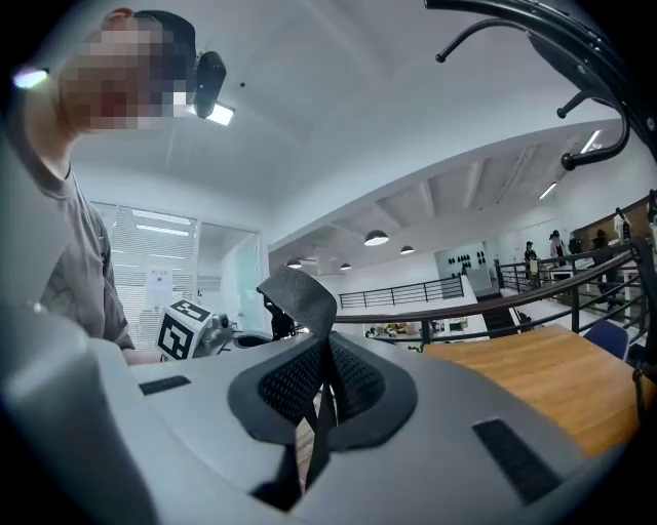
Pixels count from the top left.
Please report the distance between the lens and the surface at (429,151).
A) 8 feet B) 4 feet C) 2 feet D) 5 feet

B

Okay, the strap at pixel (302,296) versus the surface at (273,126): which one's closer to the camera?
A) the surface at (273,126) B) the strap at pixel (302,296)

B

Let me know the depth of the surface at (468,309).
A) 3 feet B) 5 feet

A

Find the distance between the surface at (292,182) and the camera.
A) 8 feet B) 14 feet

A

